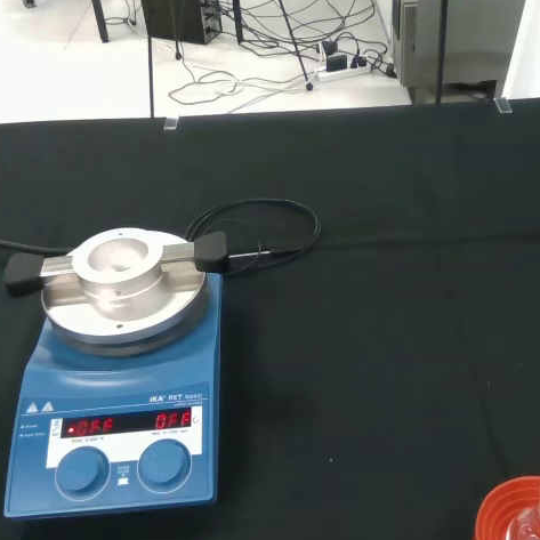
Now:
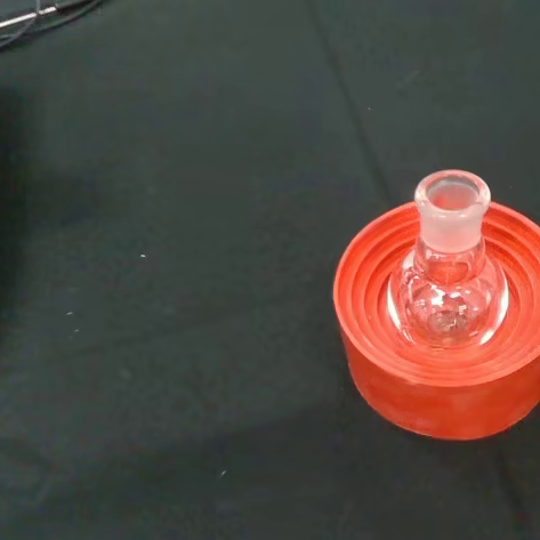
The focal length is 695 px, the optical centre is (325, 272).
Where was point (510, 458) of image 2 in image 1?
out of view
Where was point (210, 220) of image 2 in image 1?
[377, 444]
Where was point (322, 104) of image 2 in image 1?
[455, 372]
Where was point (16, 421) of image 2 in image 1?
out of view
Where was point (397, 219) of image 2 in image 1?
[515, 485]
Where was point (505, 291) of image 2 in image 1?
out of view
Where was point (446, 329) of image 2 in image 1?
out of view
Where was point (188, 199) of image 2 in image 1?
[362, 424]
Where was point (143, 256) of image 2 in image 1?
[331, 460]
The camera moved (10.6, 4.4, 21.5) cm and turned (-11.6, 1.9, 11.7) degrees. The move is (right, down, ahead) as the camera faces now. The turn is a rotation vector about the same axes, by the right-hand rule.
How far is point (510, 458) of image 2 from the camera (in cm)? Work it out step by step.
Match in image 1: out of view, so can't triangulate
Estimated depth ≈ 28.7 cm
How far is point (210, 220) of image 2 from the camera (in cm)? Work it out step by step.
Match in image 1: (377, 444)
Lens distortion: small
Corrected for the turn = (377, 444) rotated by (11.6, -1.9, -11.7) degrees = (372, 289)
Parallax in x = 372 - 210 = 162 px
Pixels from centre = 372 - 325 = 47 px
Depth = (focal length * move right - pixels from centre * move ahead) / parallax = (695 * 10.6 - 47 * 21.5) / 162 = (7367 - 1010.5) / 162 = 6356.5 / 162 = 39.2 cm
